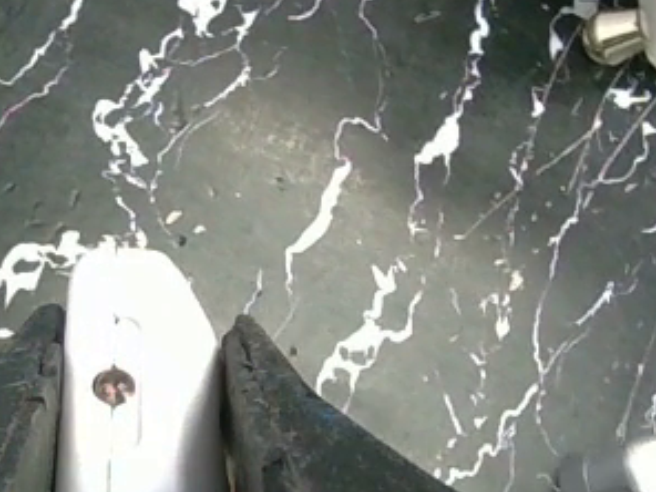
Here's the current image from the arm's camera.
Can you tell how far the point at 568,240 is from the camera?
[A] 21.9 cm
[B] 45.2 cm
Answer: [B]
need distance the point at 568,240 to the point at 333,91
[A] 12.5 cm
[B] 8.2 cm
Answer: [A]
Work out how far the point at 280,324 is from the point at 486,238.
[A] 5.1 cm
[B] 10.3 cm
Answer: [B]
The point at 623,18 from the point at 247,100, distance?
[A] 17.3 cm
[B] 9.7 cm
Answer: [A]
